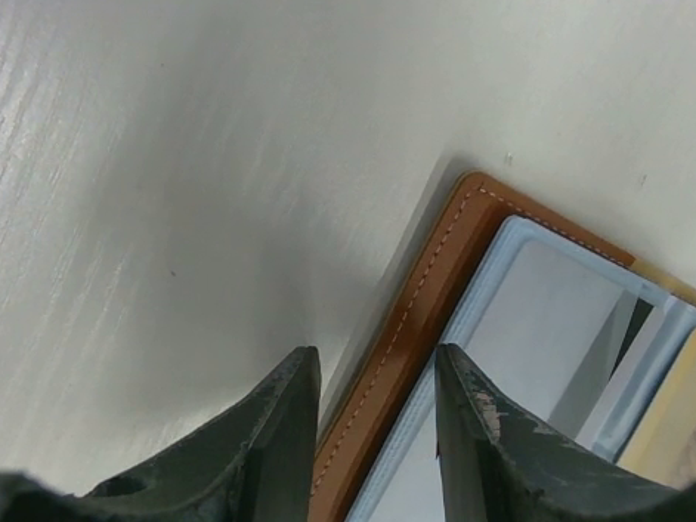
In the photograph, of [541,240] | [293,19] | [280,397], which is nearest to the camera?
[280,397]

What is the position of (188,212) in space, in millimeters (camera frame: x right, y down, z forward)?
(-33, -10, 133)

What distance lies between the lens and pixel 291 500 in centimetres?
10.2

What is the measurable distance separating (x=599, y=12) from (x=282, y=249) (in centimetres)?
9.4

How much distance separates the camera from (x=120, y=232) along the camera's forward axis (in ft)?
0.427

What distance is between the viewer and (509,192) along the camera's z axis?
0.151 metres

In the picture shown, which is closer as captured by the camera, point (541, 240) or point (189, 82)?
point (189, 82)

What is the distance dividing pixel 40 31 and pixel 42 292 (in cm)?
4.9

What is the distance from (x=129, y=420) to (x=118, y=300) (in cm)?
2.8

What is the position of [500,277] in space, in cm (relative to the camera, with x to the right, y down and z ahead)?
(3.6, 0.4, 15.1)

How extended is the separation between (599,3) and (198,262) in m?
0.111

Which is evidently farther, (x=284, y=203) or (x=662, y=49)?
(x=662, y=49)

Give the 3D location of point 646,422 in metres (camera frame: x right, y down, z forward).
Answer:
(0.088, 0.047, 0.182)

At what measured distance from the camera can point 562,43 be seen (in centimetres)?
15.0

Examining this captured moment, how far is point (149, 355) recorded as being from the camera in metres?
0.139

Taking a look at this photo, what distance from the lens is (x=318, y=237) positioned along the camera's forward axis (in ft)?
0.473

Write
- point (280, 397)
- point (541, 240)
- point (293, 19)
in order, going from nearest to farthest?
point (280, 397) → point (293, 19) → point (541, 240)

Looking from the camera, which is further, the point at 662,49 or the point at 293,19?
the point at 662,49

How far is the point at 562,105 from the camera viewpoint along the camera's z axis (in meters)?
0.154

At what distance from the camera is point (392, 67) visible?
138 mm

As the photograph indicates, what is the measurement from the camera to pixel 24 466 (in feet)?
0.451

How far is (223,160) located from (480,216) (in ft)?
0.197

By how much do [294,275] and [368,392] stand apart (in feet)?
0.115
